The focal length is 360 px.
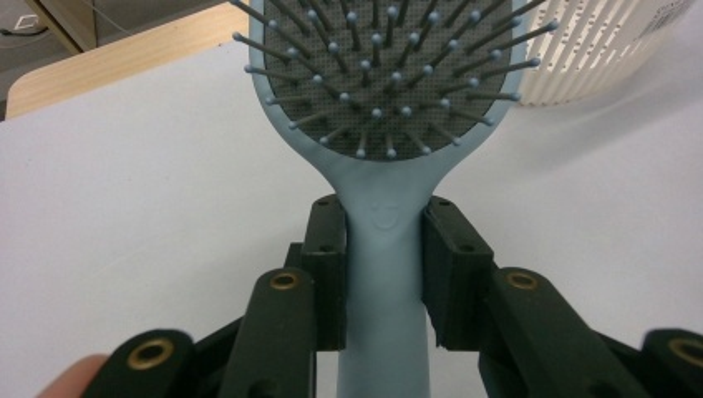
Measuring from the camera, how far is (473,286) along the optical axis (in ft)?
0.247

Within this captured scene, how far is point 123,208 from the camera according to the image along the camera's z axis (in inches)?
8.90

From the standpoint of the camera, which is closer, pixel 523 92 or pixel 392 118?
pixel 392 118

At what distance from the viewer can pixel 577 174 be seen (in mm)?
209

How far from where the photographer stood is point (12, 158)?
0.852 feet

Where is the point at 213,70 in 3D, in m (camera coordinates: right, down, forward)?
(-0.110, -0.103, 0.285)

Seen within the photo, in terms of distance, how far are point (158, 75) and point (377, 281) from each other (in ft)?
0.929

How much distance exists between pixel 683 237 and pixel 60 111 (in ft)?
1.379

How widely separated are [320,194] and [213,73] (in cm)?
14.9

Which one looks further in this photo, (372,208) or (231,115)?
(231,115)

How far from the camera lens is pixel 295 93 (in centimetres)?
8.4

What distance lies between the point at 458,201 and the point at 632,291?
0.307ft

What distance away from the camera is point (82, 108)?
27.8cm

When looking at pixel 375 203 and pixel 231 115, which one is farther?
pixel 231 115

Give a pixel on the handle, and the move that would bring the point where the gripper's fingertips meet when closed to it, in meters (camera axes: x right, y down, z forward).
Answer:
(385, 281), offset (-0.001, 0.013, -0.023)

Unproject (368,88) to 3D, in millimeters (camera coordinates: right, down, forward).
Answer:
(4, -25, 82)

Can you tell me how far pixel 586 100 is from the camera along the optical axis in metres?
0.236

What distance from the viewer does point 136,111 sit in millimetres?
269
